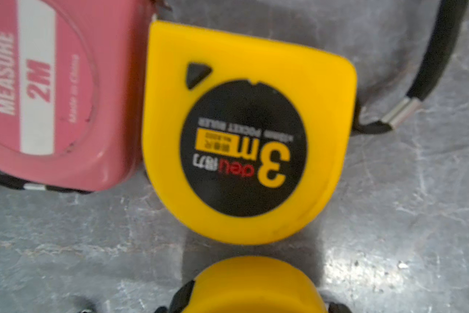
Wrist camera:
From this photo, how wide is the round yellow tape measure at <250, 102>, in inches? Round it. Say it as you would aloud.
two inches

